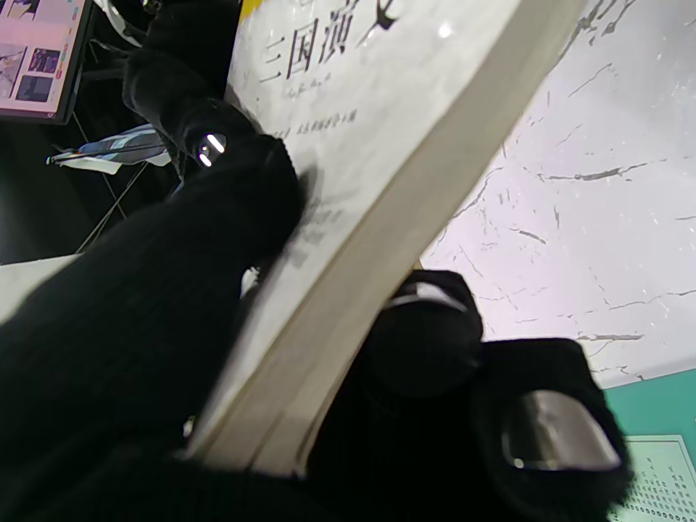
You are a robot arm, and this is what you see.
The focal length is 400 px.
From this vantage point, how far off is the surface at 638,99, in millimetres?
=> approx. 175 mm
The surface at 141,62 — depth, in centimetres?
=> approx. 16.7 cm
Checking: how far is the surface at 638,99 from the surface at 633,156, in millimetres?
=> approx. 25 mm
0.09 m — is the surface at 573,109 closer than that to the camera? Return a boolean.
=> false
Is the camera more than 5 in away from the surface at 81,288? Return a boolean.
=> false
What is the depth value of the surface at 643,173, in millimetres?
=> approx. 177 mm
